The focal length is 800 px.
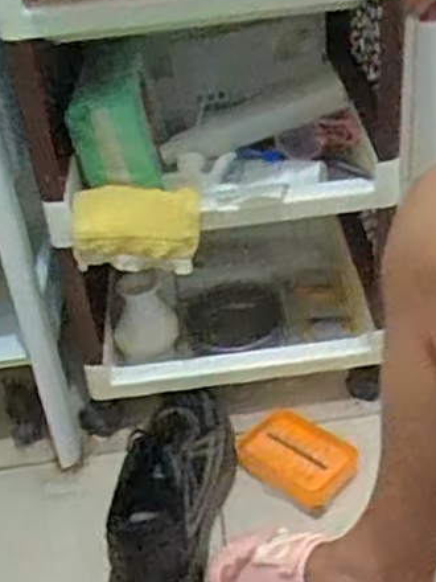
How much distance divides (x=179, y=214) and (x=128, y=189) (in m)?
0.06

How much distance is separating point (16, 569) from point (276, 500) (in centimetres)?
27.9

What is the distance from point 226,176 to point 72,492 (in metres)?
0.39

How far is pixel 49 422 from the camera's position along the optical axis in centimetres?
95.5

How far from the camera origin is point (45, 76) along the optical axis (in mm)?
705

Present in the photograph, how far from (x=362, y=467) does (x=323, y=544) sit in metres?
0.18

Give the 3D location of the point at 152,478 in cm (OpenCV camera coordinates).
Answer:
(-6.3, 17.9, 78.7)

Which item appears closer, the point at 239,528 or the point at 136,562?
the point at 136,562

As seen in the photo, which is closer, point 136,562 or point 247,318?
point 136,562

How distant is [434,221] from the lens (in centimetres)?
41.8

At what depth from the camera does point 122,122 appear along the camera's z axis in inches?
31.85

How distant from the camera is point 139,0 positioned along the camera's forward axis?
613 millimetres

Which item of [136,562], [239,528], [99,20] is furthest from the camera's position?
[239,528]

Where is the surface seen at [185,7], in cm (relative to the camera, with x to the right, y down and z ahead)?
(-2.7, -23.0, 63.2)

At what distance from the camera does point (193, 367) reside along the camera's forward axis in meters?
0.91

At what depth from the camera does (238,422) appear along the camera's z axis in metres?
0.93

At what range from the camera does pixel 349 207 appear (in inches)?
30.41

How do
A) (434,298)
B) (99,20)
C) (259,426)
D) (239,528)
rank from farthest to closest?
(259,426), (239,528), (99,20), (434,298)

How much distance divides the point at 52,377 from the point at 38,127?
0.30 meters

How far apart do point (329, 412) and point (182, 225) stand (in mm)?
318

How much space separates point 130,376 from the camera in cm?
90.4

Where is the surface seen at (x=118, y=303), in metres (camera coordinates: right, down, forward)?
(-0.116, 0.014, 0.939)

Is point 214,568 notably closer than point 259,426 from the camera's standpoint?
Yes
